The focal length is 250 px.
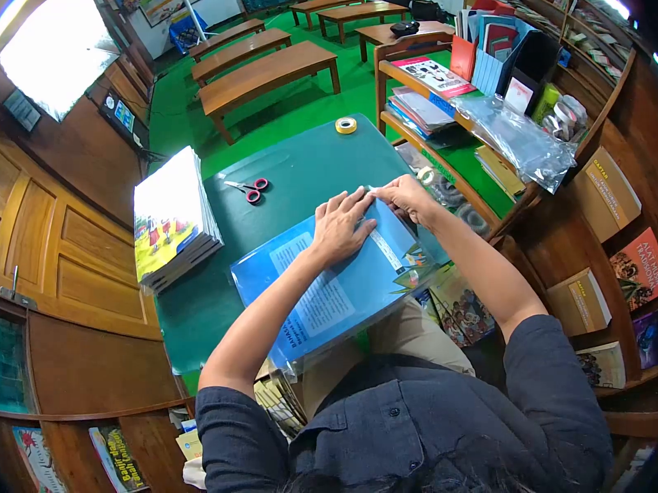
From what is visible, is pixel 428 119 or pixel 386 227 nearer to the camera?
pixel 386 227

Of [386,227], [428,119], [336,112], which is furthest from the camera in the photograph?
[336,112]

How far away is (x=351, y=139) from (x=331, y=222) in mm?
248

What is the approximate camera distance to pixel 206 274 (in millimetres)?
448

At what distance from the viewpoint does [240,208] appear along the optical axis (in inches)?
19.58

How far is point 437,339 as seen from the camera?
506 millimetres

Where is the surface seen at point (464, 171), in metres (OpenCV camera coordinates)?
(0.525, -0.292, 0.846)

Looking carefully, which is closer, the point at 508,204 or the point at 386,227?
the point at 386,227

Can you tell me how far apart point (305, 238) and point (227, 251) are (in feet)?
0.514

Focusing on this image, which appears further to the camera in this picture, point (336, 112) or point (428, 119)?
point (336, 112)

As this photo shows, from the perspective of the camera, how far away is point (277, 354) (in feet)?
1.207

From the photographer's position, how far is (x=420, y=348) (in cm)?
48.6

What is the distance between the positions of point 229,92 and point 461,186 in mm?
1464

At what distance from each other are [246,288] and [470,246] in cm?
35.7

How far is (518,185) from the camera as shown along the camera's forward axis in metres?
0.717

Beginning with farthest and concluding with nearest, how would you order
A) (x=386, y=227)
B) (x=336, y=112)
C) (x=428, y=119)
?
(x=336, y=112) → (x=428, y=119) → (x=386, y=227)

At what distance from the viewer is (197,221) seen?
43.4cm

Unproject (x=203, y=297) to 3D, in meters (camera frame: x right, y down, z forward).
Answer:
(-0.238, 0.095, 0.430)

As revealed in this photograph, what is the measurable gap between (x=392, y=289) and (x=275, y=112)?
1729 millimetres

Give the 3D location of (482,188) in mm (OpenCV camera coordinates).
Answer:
(601, -227, 839)

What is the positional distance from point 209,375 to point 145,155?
5.991ft

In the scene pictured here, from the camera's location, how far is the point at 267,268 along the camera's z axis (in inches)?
16.83

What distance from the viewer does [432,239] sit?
392 mm
